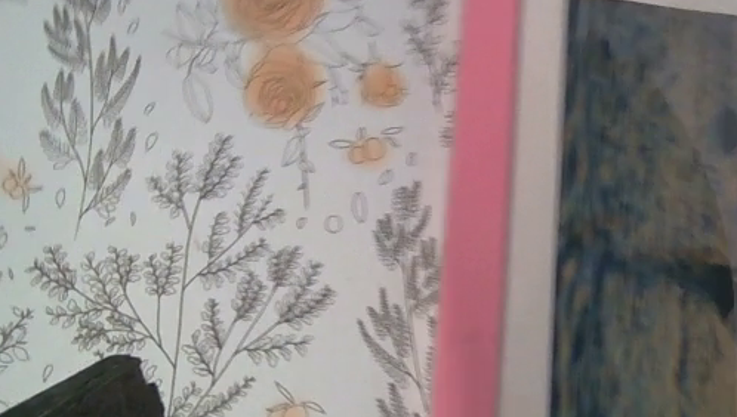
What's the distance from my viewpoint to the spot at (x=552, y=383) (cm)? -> 21.9 centimeters
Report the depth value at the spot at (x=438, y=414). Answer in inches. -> 8.6 inches
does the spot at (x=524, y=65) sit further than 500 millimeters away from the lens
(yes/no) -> no
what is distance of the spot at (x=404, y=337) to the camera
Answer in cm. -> 23.3 centimeters
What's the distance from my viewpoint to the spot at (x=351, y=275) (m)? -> 0.238 meters
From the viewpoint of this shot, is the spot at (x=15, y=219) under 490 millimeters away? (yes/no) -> yes
